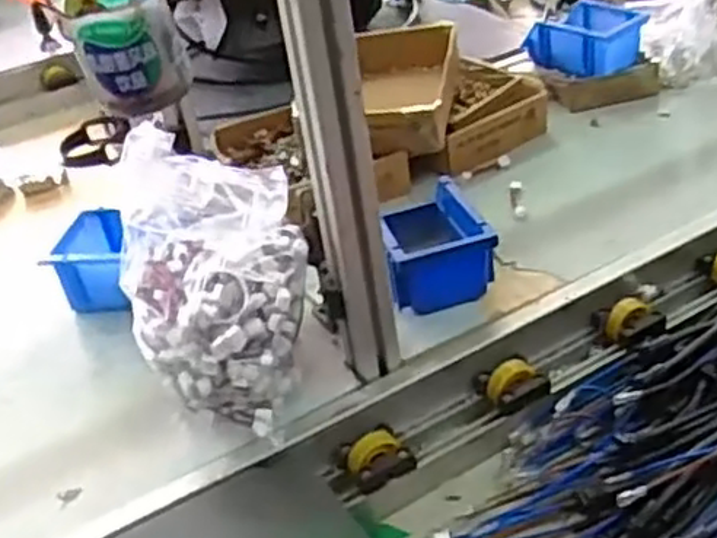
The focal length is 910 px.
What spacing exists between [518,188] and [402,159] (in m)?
0.14

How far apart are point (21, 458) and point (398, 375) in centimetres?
32.9

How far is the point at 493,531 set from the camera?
29.04 inches

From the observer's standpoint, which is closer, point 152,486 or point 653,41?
point 152,486

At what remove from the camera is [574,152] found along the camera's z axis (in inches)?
44.35

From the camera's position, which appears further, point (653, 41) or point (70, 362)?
point (653, 41)

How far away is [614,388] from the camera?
0.80m

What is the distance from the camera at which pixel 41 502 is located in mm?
756

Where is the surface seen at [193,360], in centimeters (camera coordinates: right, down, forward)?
(-13.2, 7.4, 74.7)

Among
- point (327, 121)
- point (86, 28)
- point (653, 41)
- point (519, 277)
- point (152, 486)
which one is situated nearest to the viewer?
point (86, 28)

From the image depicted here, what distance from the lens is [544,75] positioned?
4.067 feet

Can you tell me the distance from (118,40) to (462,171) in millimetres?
608

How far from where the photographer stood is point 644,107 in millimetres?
1204

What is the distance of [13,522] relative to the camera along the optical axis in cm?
74.6

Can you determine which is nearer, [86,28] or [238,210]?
[86,28]

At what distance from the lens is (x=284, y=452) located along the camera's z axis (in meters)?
0.78

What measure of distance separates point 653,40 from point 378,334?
2.382 feet

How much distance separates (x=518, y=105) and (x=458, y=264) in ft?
1.10

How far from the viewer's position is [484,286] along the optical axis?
0.88 m

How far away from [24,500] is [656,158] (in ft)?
2.66

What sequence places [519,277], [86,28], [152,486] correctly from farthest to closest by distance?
[519,277] > [152,486] > [86,28]

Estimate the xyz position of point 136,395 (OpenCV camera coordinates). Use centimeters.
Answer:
(-20.6, 11.8, 87.0)

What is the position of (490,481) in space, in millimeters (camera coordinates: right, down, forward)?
(115, 186, 791)
